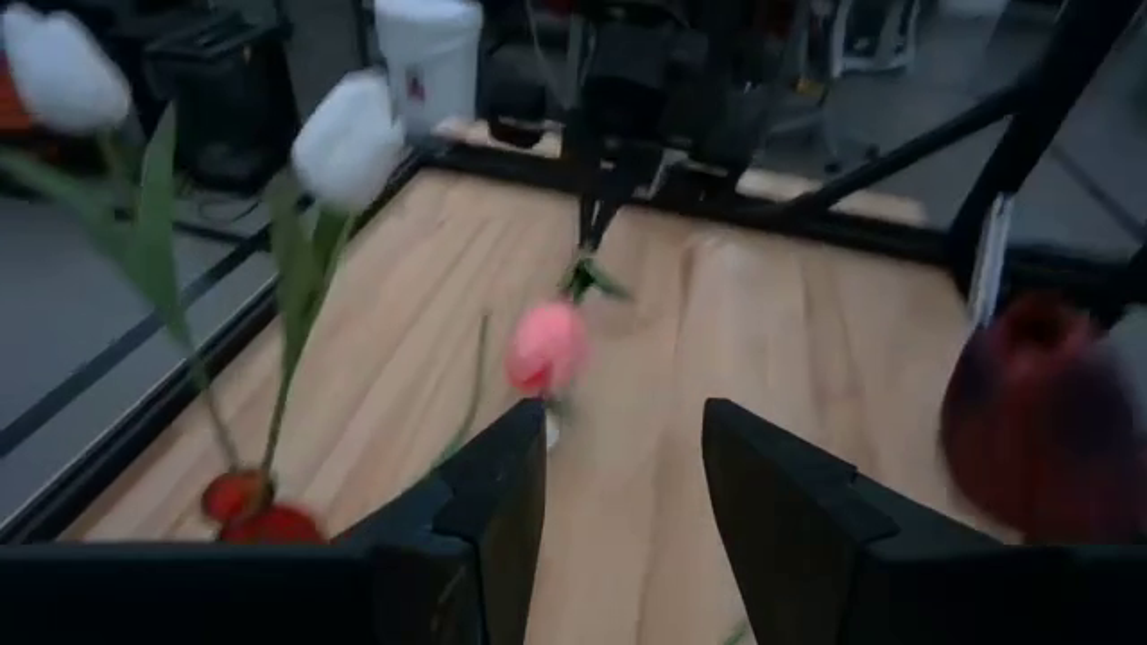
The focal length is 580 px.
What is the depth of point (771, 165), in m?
2.976
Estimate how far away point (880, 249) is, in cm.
76.0
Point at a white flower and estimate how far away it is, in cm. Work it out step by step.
Location: (348, 144)
Edges: (315, 193), (389, 95)
Apparent size = √((389 - 315)² + (193 - 95)²) = 123 px
Physical size ≈ 4.5 cm
Distance = focal length × physical size / apparent size = 580 × 4.5 / 123 = 21.2 cm
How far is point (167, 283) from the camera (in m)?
0.273
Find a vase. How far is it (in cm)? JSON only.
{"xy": [1042, 445], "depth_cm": 10.5}
